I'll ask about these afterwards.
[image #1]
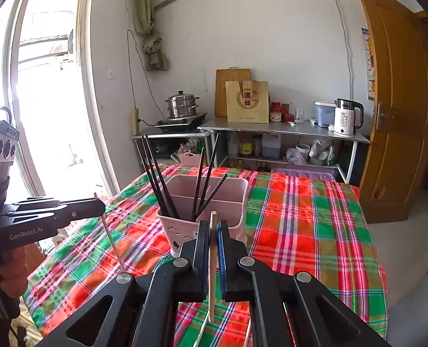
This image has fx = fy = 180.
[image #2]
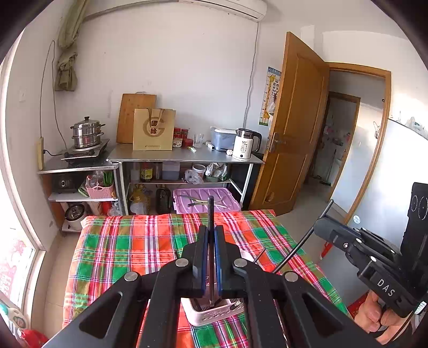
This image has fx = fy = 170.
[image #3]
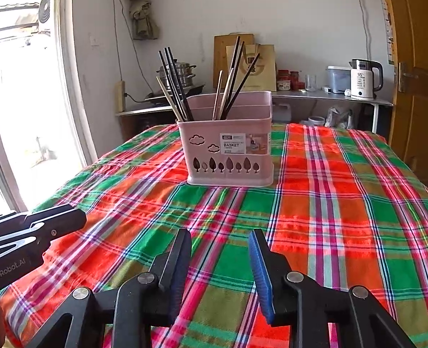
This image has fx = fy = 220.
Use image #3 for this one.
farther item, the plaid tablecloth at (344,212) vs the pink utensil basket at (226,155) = pink utensil basket
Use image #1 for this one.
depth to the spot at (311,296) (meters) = 0.05
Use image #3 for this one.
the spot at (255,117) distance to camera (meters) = 0.35
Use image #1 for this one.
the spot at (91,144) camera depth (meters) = 1.23
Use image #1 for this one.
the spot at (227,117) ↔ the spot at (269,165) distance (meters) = 0.55
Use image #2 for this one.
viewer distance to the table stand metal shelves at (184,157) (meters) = 1.17
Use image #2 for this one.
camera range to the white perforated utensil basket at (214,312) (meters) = 0.25
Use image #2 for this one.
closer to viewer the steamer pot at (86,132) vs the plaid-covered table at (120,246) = plaid-covered table
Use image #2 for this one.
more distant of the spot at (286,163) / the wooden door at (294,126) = spot at (286,163)
